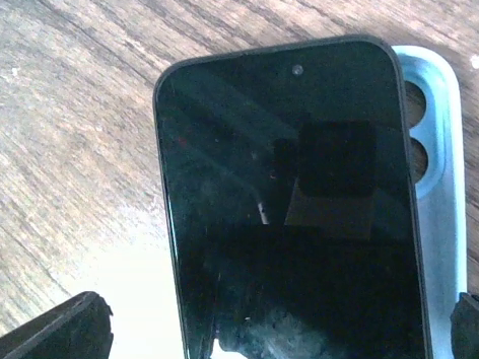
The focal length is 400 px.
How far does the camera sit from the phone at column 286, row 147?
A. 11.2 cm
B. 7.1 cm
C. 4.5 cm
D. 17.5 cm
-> A
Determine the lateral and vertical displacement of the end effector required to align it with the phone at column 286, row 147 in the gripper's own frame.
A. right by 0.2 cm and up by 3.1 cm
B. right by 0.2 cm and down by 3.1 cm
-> A
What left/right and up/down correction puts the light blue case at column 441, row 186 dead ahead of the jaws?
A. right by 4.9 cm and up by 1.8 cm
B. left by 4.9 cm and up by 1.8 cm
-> A
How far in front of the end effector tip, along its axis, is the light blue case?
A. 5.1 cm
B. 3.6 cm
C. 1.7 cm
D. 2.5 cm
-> B
